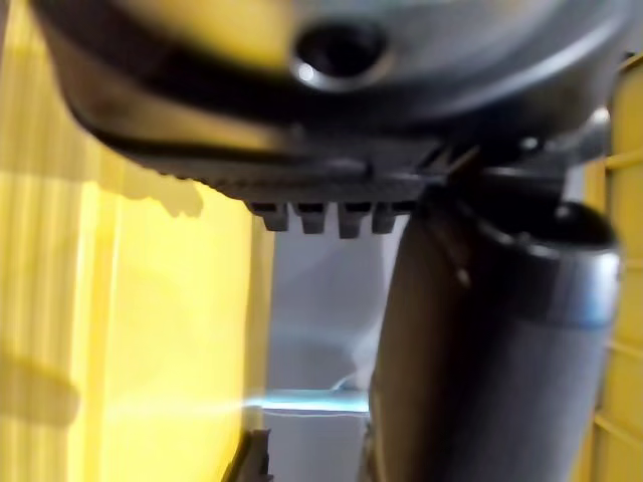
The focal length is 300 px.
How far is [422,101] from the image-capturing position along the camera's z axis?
0.142ft

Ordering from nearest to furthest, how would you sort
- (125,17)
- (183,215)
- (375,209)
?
1. (125,17)
2. (375,209)
3. (183,215)

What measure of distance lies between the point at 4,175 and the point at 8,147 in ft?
0.038

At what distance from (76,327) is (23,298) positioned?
0.024 m

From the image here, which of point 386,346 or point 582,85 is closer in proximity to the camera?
point 582,85

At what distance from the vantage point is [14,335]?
12.6 cm

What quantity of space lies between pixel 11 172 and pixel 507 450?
187 mm

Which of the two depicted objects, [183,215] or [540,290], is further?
[183,215]

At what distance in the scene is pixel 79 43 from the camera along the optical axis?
4.1 centimetres

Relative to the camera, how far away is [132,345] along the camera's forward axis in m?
0.157

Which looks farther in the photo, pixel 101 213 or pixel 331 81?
pixel 101 213

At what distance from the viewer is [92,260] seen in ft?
0.424

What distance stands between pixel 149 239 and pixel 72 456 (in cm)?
10.8

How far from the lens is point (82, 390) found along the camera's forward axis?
0.133 meters

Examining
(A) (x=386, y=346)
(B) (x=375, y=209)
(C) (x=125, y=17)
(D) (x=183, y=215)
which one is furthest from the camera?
(D) (x=183, y=215)

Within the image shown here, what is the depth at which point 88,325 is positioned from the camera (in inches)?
5.15

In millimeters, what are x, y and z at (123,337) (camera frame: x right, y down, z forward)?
(-105, 40, 148)

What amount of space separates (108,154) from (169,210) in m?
0.063

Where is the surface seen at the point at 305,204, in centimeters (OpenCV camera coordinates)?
(-1.0, -1.7, 9.7)

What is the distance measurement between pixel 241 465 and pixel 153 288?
308 mm

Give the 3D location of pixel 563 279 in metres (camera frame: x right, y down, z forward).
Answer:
(0.032, 0.003, 0.042)

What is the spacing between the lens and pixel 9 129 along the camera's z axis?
0.384 ft

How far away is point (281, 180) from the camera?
6.2cm
